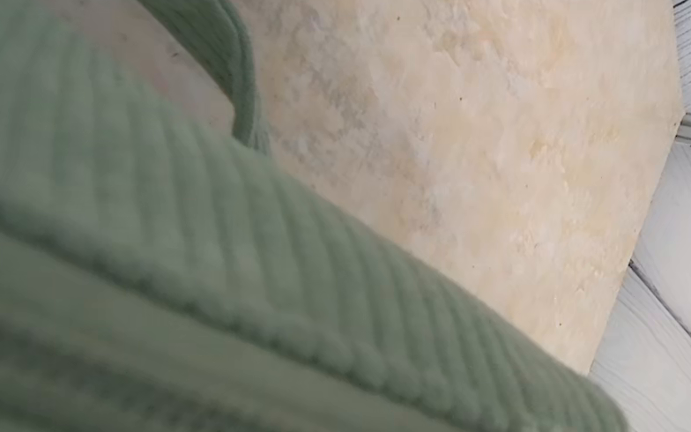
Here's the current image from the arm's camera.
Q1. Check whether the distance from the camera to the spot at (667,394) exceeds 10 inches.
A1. Yes.

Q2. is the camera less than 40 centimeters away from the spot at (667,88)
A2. No.

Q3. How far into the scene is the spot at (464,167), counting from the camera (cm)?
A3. Depth: 38.0 centimeters.

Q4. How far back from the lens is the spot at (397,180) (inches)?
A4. Approximately 13.2 inches.

